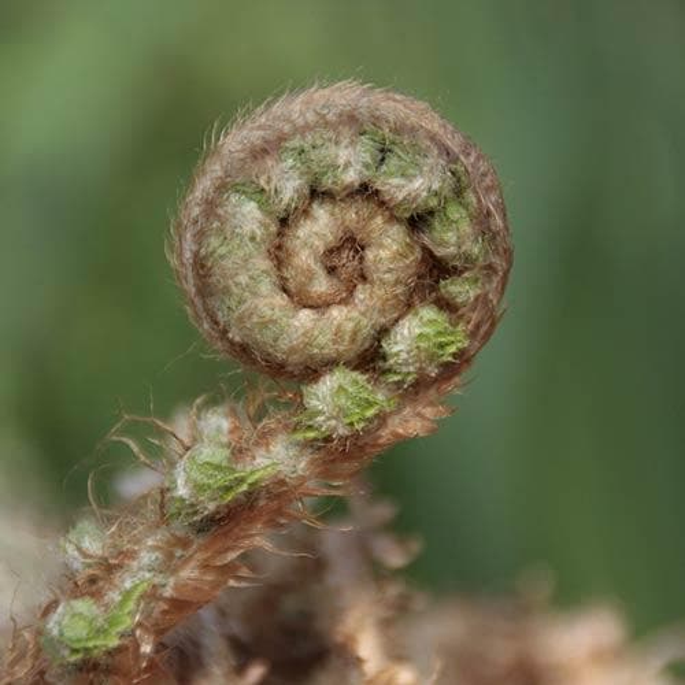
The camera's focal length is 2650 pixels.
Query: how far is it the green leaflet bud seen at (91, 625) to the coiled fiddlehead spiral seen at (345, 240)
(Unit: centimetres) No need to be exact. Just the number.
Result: 4
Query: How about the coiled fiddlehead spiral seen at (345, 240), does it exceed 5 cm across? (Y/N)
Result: N
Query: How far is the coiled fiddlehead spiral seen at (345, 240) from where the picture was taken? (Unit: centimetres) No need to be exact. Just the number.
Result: 20
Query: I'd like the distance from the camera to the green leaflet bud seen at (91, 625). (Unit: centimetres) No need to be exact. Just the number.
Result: 20
